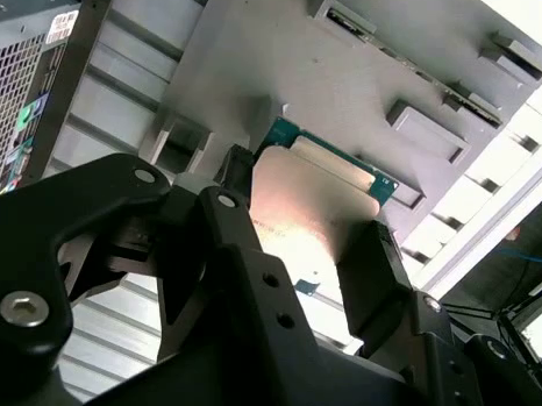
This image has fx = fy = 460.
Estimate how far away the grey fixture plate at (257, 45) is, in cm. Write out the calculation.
Physical span ≈ 20.6 cm
Opposite edges: (196, 29), (493, 129)
Span in the image = √((493 − 196)² + (129 − 29)²) = 313 px
Depth = focal length × physical span ÷ span in the image = 460 × 20.6 ÷ 313 = 30.3 cm
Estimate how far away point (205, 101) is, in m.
0.32
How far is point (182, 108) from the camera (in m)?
0.32
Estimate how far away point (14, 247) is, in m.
0.07
